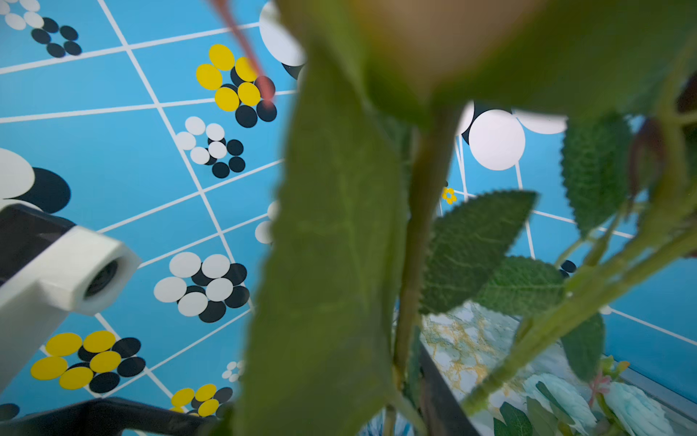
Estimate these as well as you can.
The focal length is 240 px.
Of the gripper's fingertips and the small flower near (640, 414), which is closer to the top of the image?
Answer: the gripper's fingertips
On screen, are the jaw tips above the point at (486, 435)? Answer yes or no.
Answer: yes
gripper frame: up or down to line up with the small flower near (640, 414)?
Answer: down
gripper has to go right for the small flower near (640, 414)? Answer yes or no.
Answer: yes
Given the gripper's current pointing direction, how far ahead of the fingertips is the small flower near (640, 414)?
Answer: 8.1 centimeters
